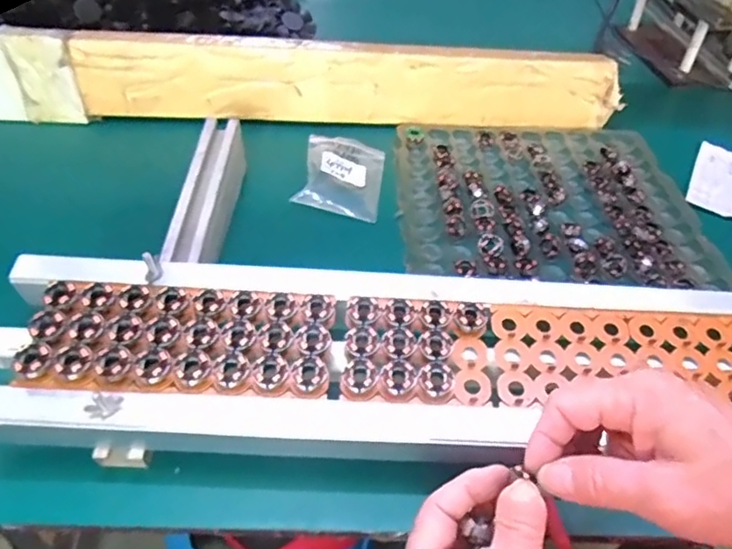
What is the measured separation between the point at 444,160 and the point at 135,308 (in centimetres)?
38.2

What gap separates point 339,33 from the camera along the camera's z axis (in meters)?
1.181

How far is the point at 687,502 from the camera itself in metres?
0.247

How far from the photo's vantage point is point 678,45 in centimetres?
84.8

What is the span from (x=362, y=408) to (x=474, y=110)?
0.455m

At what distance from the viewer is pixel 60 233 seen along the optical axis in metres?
0.600

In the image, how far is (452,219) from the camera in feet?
1.921

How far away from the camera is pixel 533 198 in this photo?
615 millimetres

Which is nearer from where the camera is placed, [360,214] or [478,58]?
[360,214]

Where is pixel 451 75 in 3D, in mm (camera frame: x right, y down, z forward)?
(101, -233, 678)

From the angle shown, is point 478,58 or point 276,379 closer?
point 276,379

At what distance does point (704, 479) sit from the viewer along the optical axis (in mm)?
247

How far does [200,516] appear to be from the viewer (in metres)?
0.390

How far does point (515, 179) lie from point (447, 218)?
0.113 meters

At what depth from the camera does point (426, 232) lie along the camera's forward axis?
1.901 ft

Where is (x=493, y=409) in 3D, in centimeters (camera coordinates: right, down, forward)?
(8.5, 8.9, 38.2)

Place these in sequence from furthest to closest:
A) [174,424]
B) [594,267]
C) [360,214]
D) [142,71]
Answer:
[142,71], [360,214], [594,267], [174,424]

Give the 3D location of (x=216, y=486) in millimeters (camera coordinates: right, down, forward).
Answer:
(-101, 145, 403)

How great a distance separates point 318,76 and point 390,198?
0.181 metres

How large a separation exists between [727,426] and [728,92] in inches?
28.41

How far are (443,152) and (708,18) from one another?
417mm

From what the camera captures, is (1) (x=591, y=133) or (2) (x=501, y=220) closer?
(2) (x=501, y=220)

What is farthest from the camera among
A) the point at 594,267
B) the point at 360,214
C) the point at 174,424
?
the point at 360,214
